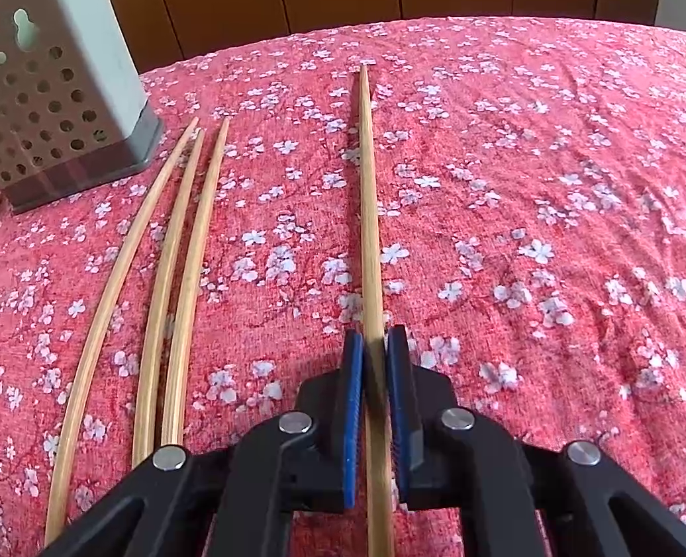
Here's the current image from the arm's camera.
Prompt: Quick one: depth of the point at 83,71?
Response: about 15.9 centimeters

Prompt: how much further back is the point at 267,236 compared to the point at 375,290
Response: about 2.8 centimeters

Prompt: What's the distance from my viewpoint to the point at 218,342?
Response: about 14.4 centimeters

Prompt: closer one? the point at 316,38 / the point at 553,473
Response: the point at 553,473

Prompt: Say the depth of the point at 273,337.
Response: about 14.2 centimeters

